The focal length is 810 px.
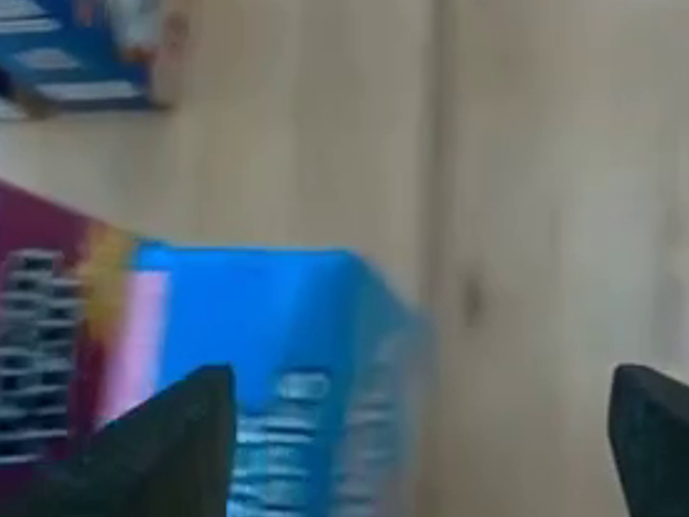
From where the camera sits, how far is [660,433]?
0.091 metres

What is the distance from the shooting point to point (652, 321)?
27.7 centimetres

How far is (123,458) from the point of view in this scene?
0.076 metres

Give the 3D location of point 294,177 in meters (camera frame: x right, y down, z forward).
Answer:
(-0.016, -0.027, 0.268)

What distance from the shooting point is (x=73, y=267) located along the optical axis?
19.3cm

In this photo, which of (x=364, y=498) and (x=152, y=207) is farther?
(x=152, y=207)

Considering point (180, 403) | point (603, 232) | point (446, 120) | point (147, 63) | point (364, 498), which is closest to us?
point (180, 403)

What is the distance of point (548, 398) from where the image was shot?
280 millimetres

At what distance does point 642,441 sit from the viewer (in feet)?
0.315

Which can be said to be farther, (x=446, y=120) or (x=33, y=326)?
(x=446, y=120)

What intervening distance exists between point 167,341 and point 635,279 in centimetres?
19.5

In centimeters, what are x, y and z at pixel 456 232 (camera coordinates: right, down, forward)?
(4.1, -1.0, 29.8)

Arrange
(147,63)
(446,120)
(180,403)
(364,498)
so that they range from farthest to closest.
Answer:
(446,120) → (147,63) → (364,498) → (180,403)

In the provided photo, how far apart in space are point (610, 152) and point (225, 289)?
0.198m

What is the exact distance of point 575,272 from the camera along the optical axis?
286mm

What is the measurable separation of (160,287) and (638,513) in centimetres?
8.3

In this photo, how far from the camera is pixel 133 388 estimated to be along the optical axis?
13.7 centimetres

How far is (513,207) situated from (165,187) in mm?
125

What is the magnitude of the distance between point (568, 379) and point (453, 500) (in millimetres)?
58

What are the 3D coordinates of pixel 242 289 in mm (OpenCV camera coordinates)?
(-17, 5, 137)

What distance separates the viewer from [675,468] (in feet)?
0.290

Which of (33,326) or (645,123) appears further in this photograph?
(645,123)

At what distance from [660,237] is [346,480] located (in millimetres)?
186
